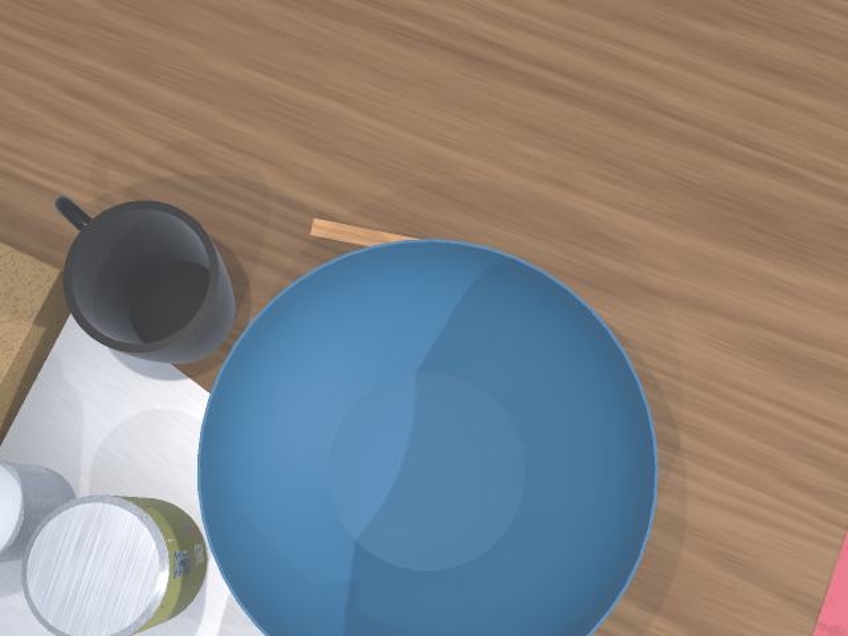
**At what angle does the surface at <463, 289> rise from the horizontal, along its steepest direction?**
55°.

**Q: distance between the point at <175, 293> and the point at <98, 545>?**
18 centimetres.

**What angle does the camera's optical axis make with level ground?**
80°.

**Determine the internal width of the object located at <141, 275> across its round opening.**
7 centimetres.

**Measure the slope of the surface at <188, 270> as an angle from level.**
0°.

